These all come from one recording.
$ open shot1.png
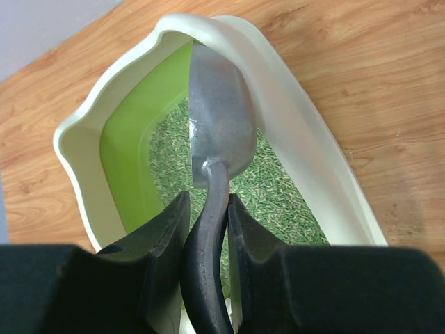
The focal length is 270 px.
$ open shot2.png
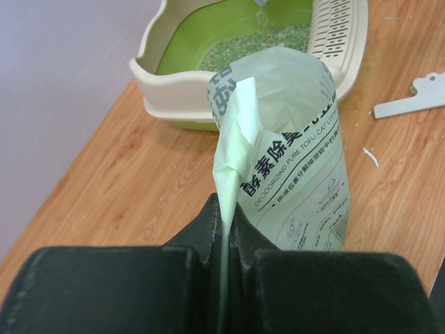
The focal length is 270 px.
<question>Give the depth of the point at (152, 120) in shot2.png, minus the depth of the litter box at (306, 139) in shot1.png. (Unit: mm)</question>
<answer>382 mm</answer>
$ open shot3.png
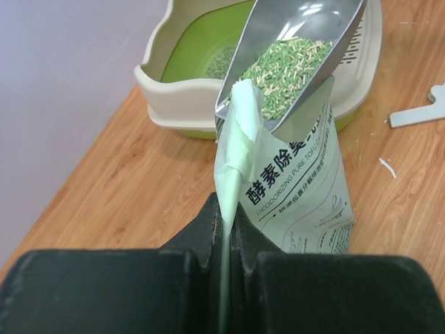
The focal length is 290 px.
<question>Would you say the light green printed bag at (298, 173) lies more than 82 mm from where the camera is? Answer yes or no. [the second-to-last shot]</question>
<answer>Yes</answer>
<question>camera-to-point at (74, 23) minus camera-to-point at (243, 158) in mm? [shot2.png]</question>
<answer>437 mm</answer>
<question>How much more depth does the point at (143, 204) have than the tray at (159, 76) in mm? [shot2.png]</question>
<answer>104 mm</answer>
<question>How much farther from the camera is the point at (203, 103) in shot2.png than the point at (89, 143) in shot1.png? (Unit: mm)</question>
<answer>54 mm</answer>
